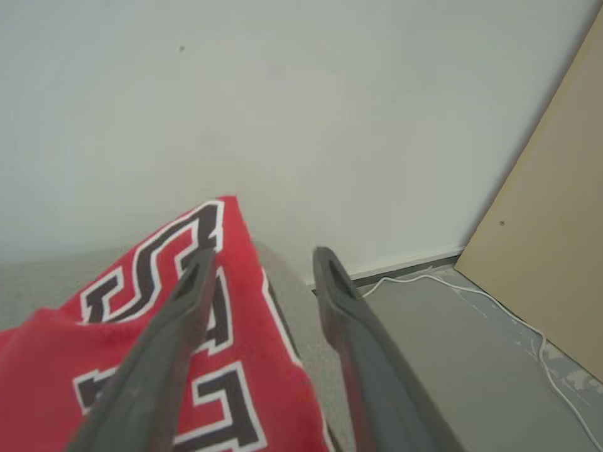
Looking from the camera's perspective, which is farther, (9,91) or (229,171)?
(229,171)

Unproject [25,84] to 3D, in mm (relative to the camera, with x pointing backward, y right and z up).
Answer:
(-297, -296, 153)

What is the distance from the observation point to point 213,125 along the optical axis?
41.2cm

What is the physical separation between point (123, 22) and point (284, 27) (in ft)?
0.604

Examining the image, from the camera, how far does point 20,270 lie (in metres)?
0.258

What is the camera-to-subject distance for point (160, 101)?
1.205ft

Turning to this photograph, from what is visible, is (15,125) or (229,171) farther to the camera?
(229,171)

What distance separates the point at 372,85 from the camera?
0.473 meters

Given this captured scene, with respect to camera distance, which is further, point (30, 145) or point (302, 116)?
point (302, 116)

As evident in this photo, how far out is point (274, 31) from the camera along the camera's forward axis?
0.372 metres

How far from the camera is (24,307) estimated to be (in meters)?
0.226

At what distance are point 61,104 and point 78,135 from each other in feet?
0.127

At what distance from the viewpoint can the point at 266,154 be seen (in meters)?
0.470

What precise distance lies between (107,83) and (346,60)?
310 millimetres

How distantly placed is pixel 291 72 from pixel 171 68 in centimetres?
15.5

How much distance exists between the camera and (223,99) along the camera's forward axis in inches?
15.62

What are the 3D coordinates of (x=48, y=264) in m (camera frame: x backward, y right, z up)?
(-0.274, -0.244, -0.038)
